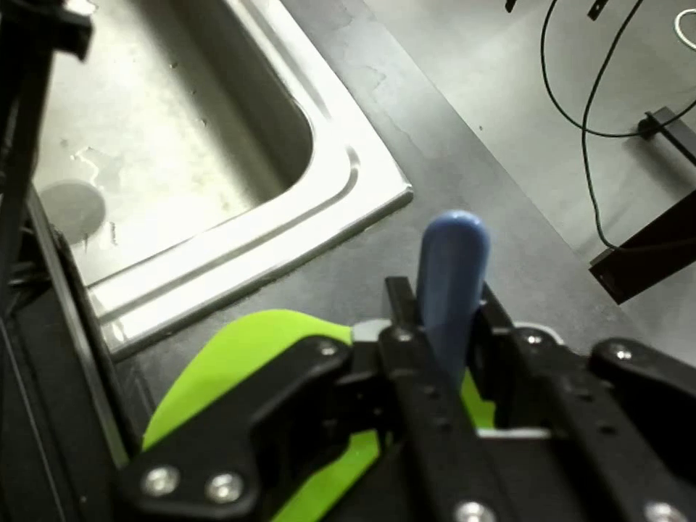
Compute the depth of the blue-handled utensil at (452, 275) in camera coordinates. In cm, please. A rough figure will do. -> 15cm
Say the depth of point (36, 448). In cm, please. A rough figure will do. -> 23cm
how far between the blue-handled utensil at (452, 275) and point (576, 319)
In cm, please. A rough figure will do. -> 20cm
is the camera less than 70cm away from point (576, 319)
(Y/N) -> Y
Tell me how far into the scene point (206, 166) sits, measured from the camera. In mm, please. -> 468mm
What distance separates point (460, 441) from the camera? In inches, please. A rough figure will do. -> 3in
